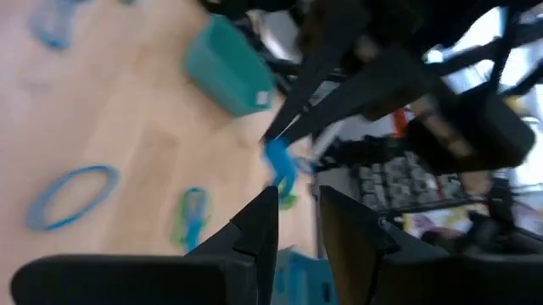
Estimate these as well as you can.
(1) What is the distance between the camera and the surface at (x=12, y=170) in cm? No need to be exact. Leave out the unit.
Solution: 21
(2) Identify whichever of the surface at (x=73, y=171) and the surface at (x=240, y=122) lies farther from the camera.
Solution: surface at (x=240, y=122)
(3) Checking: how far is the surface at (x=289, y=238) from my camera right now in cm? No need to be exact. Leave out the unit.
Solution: 51
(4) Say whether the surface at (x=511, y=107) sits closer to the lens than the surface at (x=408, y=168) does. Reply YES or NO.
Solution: YES
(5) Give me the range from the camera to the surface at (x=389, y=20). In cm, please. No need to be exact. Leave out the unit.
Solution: 14
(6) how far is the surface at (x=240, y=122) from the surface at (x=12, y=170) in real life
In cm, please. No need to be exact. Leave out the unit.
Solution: 32
